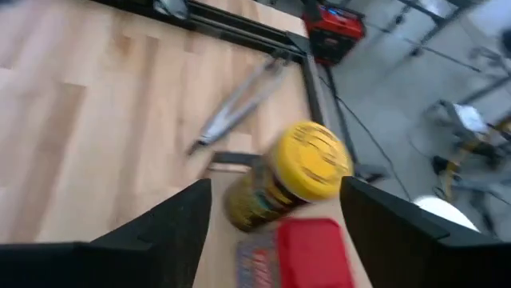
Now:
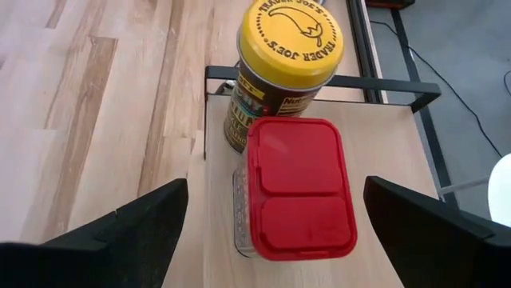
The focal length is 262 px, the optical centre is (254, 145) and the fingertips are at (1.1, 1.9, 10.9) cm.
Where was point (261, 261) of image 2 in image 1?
out of view
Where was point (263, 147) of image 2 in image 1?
[291, 250]
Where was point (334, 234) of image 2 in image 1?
out of view
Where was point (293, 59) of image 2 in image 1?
[320, 182]
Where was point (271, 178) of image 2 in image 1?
[301, 277]
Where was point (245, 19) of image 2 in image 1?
[281, 145]
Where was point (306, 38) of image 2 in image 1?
[327, 164]
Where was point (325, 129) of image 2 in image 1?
[332, 227]
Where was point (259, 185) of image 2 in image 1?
[291, 283]
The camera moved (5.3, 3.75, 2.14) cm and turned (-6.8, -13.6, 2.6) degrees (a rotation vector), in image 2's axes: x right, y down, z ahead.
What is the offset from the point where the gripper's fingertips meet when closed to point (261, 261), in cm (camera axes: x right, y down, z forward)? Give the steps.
Match in image 1: out of view, so can't triangulate
Depth ≈ 17.7 cm
Right of the camera = (x - centre x) * depth / focal length = (261 - 254) * 17.7 / 262 = 0.5 cm
Down from the camera = (y - centre y) * depth / focal length = (261 - 145) * 17.7 / 262 = 7.8 cm
Offset = (right, down, depth) - fingertips = (0.5, 7.8, 17.7) - (1.1, 1.9, 10.9) = (-0.6, 5.9, 6.8) cm
Between the fingers? no
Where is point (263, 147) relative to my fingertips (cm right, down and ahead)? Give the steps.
Match in image 1: (291, 250)
Lens distortion: small
With the camera's turn undone = (291, 250) rotated by (6.8, 13.6, -2.6) degrees = (359, 218)
Shift in x = 359 - 263 = 96 px
Pixels from centre = 359 - 254 = 105 px
Depth = (focal length * move right - pixels from centre * move ahead) / shift = (262 * 5.3 - 105 * 2.14) / 96 = (1388.6 - 224.7) / 96 = 1163.9 / 96 = 12.1 cm
Right of the camera = (x - centre x) * depth / focal length = (263 - 254) * 12.1 / 262 = 0.4 cm
Down from the camera = (y - centre y) * depth / focal length = (147 - 145) * 12.1 / 262 = 0.1 cm
Offset = (right, down, depth) - fingertips = (0.4, 0.1, 12.1) - (1.1, 1.9, 10.9) = (-0.7, -1.8, 1.2) cm
Between the fingers? no
